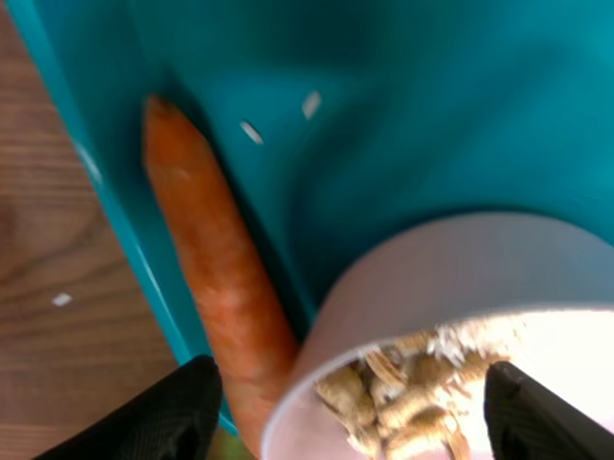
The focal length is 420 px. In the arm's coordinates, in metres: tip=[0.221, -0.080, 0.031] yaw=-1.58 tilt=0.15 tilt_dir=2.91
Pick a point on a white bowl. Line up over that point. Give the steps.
White bowl: at (479, 280)
Spot straight below the gripper: (354, 303)
Error right in the image: about 0.027 m
Error up in the image: about 0.022 m
Image right, in the arm's axes = (cos(yaw), sin(yaw)) = (cos(-1.58), sin(-1.58)) = (-0.009, -1.000)
Image up, in the arm's axes = (-sin(yaw), cos(yaw)) = (1.000, -0.009)
Move = error right * image right + error up * image up = 0.027 * (-0.009, -1.000) + 0.022 * (1.000, -0.009) = (0.022, -0.027) m
Target = tip + move = (0.221, -0.080) + (0.022, -0.027) = (0.243, -0.107) m
Distance to move = sqrt(0.022^2 + (-0.027)^2) = 0.035 m
Lined up to begin with (within 0.02 m)? 0.035 >= 0.02, so no
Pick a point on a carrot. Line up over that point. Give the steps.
Carrot: at (252, 339)
Spot straight below the gripper: (354, 303)
Error right in the image: about -0.029 m
Error up in the image: about -0.011 m
Image right, in the arm's axes = (cos(yaw), sin(yaw)) = (cos(-1.58), sin(-1.58)) = (-0.009, -1.000)
Image up, in the arm's axes = (-sin(yaw), cos(yaw)) = (1.000, -0.009)
Move = error right * image right + error up * image up = -0.029 * (-0.009, -1.000) + (-0.011) * (1.000, -0.009) = (-0.011, 0.029) m
Target = tip + move = (0.221, -0.080) + (-0.011, 0.029) = (0.210, -0.051) m
Distance to move = sqrt((-0.011)^2 + 0.029^2) = 0.031 m
Lined up to begin with (within 0.02 m)? 0.031 >= 0.02, so no
